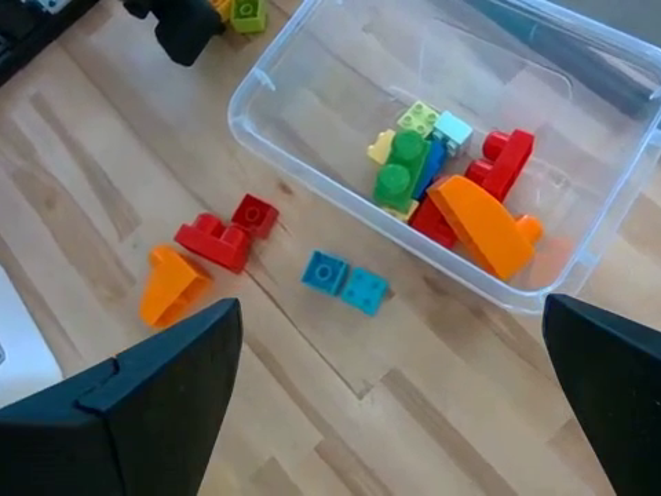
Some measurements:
Should someone behind the camera, looking the same way, grab the orange block at (499, 239) with their right or left hand if they want to reach across their body? Left
If the pale yellow block at (380, 149) should be pushed away from the orange block at (499, 239), do the fingers go on its left or right side in the camera image? Right
Would pulling the red block at (218, 241) toward the pale yellow block at (380, 149) mean dragging it to the right in the image? Yes
